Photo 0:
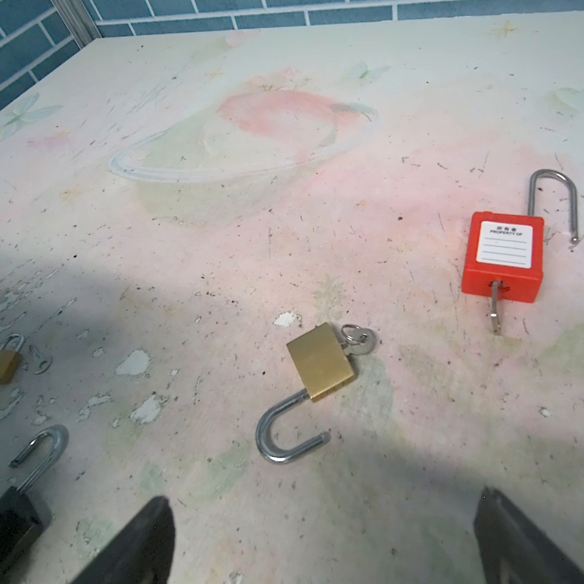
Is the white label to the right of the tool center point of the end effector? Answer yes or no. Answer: yes
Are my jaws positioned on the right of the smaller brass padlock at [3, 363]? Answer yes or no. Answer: yes
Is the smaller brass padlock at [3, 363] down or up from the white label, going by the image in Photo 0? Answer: down
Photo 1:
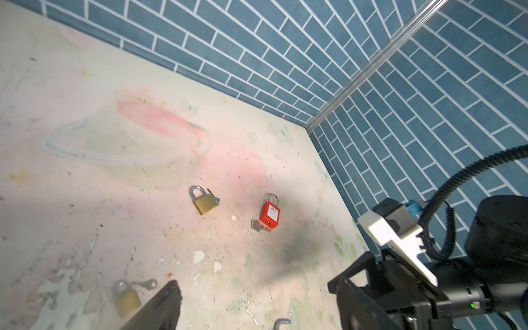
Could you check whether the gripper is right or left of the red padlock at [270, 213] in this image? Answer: left
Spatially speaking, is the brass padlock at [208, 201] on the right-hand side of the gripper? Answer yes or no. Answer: no
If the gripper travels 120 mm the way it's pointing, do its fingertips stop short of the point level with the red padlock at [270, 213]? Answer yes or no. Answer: yes
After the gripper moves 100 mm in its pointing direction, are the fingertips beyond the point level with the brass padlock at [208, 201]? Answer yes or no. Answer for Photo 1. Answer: no
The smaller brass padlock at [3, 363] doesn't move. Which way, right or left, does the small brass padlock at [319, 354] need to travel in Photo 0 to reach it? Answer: left
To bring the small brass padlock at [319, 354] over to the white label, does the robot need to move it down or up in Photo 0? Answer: up
